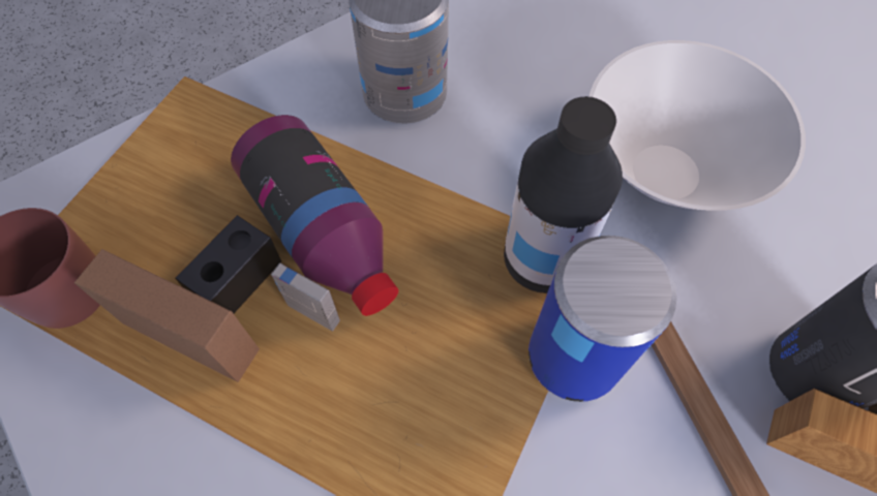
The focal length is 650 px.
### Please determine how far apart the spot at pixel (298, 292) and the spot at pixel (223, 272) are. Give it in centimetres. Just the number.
6

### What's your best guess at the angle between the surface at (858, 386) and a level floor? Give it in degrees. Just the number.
90

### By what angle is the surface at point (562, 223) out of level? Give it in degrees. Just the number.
90

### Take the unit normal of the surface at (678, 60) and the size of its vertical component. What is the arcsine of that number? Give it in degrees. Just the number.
34

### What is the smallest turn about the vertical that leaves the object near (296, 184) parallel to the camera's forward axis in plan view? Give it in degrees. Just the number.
35

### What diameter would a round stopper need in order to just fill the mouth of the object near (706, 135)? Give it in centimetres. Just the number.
15

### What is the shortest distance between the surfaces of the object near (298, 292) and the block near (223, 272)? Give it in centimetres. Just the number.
3

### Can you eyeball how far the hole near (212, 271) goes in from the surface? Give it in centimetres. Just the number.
2

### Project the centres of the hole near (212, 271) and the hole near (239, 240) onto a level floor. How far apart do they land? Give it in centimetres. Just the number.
3

